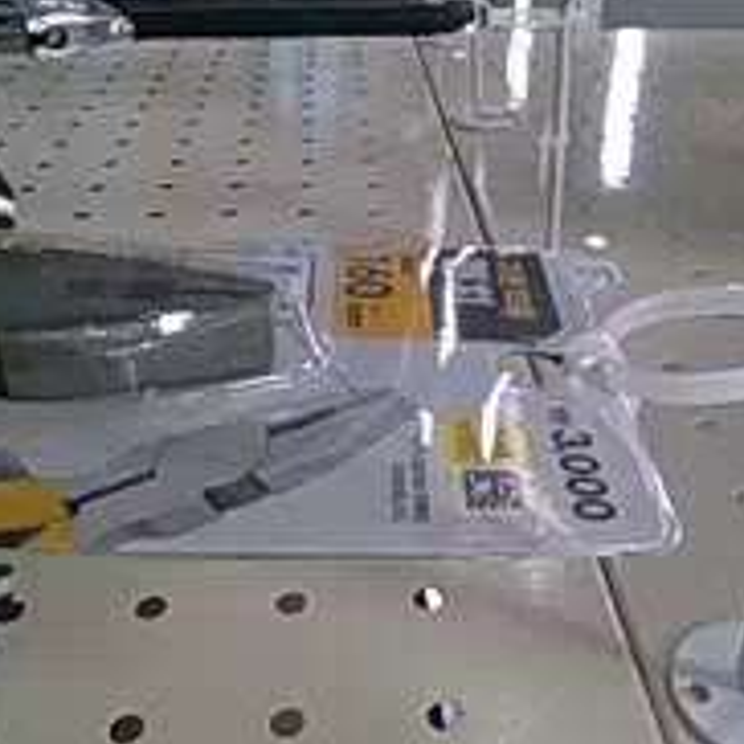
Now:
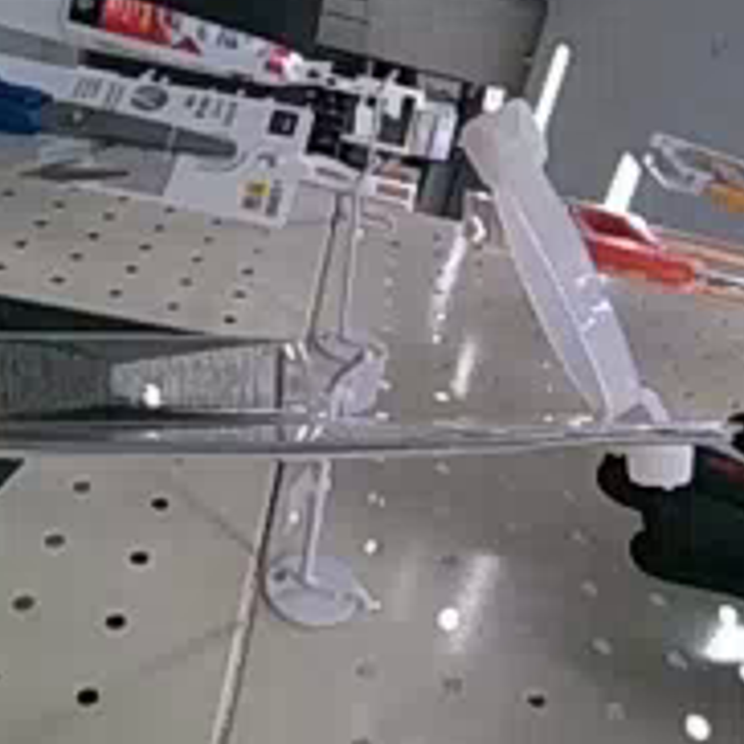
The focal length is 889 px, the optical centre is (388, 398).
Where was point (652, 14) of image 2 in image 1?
out of view
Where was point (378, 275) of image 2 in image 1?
[483, 71]
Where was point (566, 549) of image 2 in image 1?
out of view
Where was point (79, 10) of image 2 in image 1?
out of view
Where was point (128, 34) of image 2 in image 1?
out of view
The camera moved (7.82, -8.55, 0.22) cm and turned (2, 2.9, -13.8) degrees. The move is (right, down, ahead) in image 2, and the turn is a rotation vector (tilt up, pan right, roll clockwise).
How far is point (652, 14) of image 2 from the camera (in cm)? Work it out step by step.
In image 1: out of view, so can't triangulate
Depth: about 377.9 cm
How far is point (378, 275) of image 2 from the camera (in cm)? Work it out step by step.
In image 1: (483, 71)
Lens distortion: small
Without the rotation = (483, 71) rotated by (-2, -2.9, 13.8) degrees = (507, 133)
Shift in y = 133 - 275 = -142 px
Pixels from centre = 133 - 398 = -265 px
Depth = (focal length * move down - pixels from centre * move ahead) / shift = (889 * (-8.55) - (-265) * 0.22) / (-142) = (-7600.95 - (-58.3)) / (-142) = -7542.65 / (-142) = 53.1 cm
